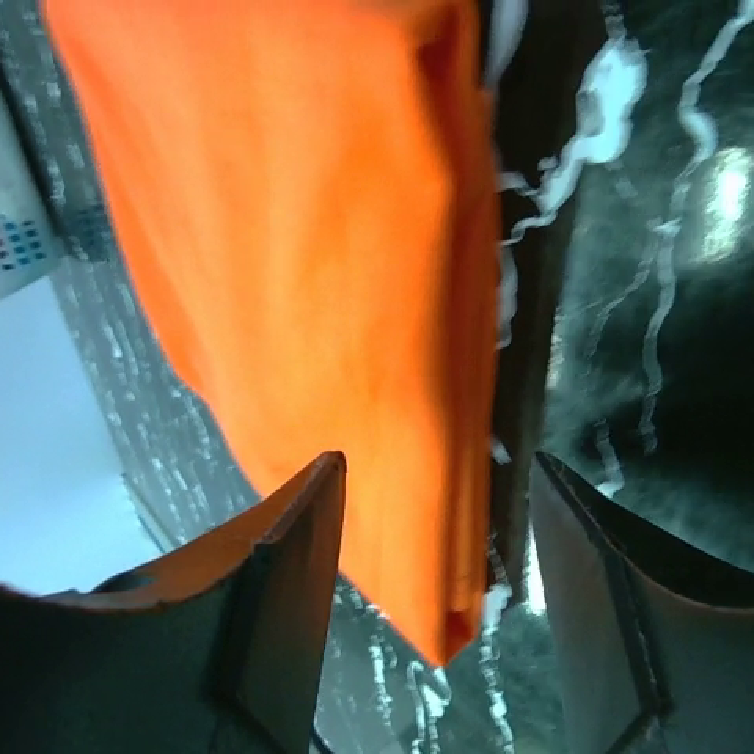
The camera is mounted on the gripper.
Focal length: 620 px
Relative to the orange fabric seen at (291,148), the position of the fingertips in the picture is lower.
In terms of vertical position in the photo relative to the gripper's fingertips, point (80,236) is further up.
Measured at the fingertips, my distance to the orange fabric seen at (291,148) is 85 mm.
